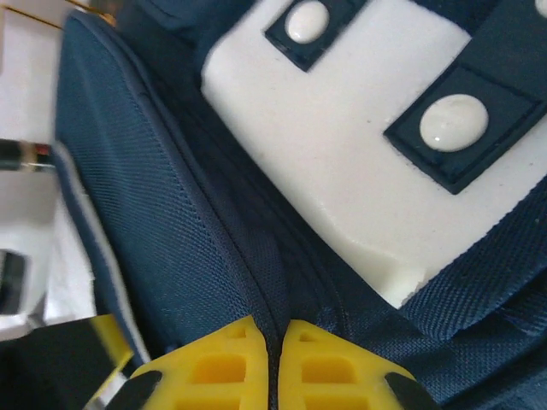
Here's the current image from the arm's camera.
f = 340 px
**Question:** How much more distant than the surface at (287, 364) is the surface at (125, 305)? [cm] A rough figure will do.
**Answer:** 12 centimeters

**Question:** How much more distant than the surface at (264, 299) is the surface at (129, 353)? [cm] A rough figure will do.
**Answer:** 13 centimeters

**Question:** How much more distant than the surface at (385, 369) is the surface at (138, 284)? [cm] A rough figure will do.
**Answer:** 11 centimeters

**Question:** Distance of the surface at (287, 364) relative to the surface at (138, 284)? [cm] A rough figure will do.
**Answer:** 13 centimeters

**Question:** Depth reading at the surface at (157, 170)? [cm] A rough figure will do.
**Answer:** 13 centimeters

**Question:** Distance from the surface at (125, 305) to the surface at (385, 369)? [cm] A rough figure will do.
**Answer:** 16 centimeters

